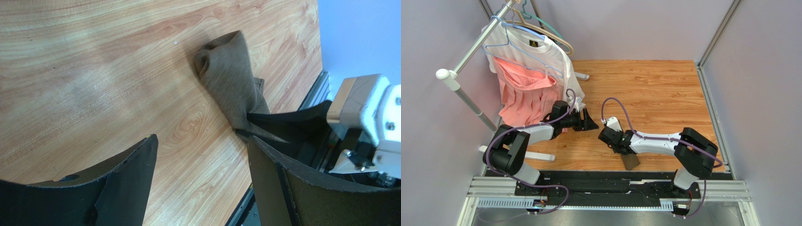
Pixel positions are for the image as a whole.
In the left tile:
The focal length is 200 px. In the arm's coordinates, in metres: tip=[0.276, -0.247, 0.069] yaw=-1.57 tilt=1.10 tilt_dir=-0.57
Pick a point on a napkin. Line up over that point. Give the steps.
Napkin: at (233, 85)
Going straight down, the gripper lands at: (154, 133)
Gap right in the picture ≈ 0.096 m
Gap up in the picture ≈ 0.053 m
Picture right, in the arm's axes = (cos(yaw), sin(yaw)) = (cos(-1.57), sin(-1.57)) = (0.001, -1.000)
Picture up, in the arm's axes = (-sin(yaw), cos(yaw)) = (1.000, 0.001)
Move = gap right × picture right + gap up × picture up = 0.096 × (0.001, -1.000) + 0.053 × (1.000, 0.001) = (0.053, -0.096) m
Target = tip + move = (0.276, -0.247) + (0.053, -0.096) = (0.329, -0.343) m
Distance to move = √(0.053² + (-0.096)²) = 0.110 m
Already lined up (within 0.02 m)? 0.110 ≥ 0.02, so no
